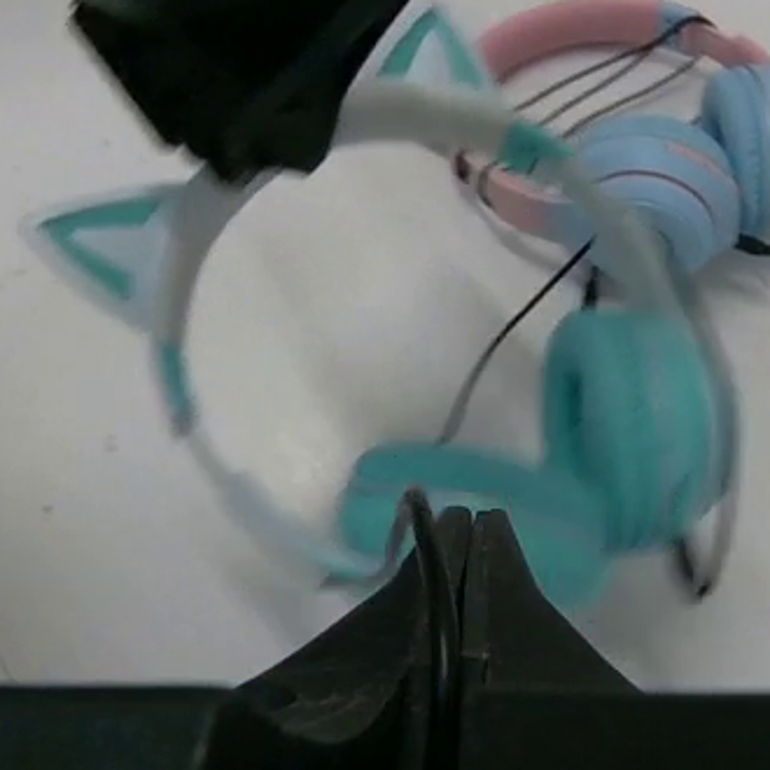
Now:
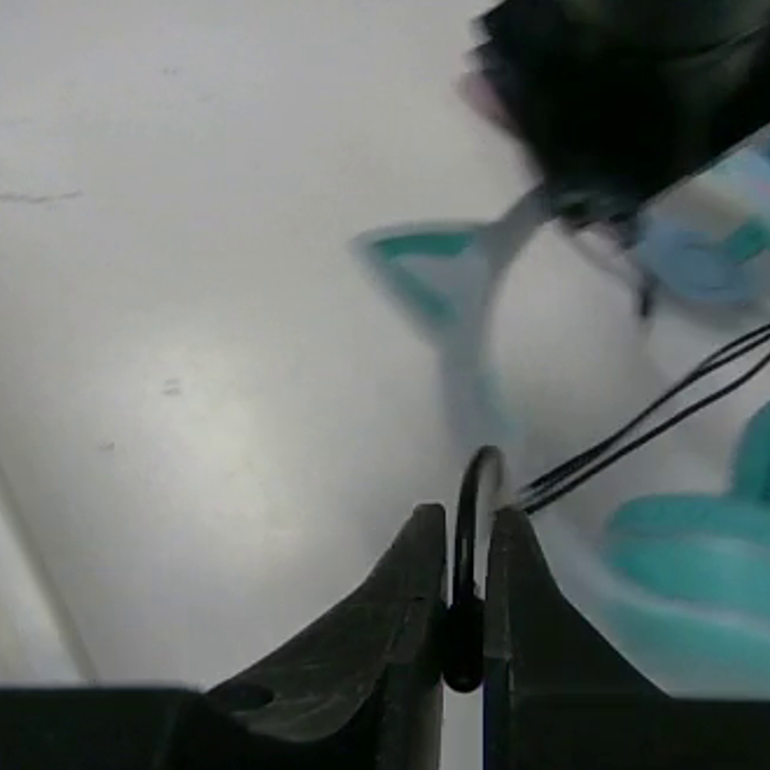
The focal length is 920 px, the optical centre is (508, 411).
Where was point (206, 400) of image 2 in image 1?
[144, 450]
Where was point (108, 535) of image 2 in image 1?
[53, 592]
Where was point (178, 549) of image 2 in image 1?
[118, 599]
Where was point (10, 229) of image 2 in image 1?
out of view
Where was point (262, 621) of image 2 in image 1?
[200, 664]
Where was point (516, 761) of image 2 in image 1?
on the gripper
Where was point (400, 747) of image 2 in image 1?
on the gripper
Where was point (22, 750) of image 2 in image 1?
on the gripper
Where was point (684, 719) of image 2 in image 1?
on the gripper
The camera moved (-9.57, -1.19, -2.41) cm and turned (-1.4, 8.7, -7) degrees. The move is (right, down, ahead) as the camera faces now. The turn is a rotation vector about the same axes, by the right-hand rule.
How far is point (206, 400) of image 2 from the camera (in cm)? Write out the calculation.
Same point in image 1: (144, 450)
Lens distortion: small
With the camera's turn undone = (144, 450) rotated by (1.4, -8.7, 7) degrees = (-30, 373)
Shift in x = -30 − 206 = -236 px
Pixels from centre = -30 − 508 = -538 px
Depth = (focal length × move right − pixels from centre × move ahead) / shift = (920 × (-9.57) − (-538) × (-2.41)) / (-236) = (-8804.4 − 1296.58) / (-236) = -10100.98 / (-236) = 42.8 cm
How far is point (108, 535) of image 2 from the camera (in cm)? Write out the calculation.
Same point in image 1: (53, 592)
Lens distortion: small
With the camera's turn undone = (53, 592) rotated by (1.4, -8.7, 7) degrees = (-154, 514)
Shift in x = -154 − 108 = -262 px
Pixels from centre = -154 − 508 = -662 px
Depth = (focal length × move right − pixels from centre × move ahead) / shift = (920 × (-9.57) − (-662) × (-2.41)) / (-262) = (-8804.4 − 1595.42) / (-262) = -10399.82 / (-262) = 39.7 cm
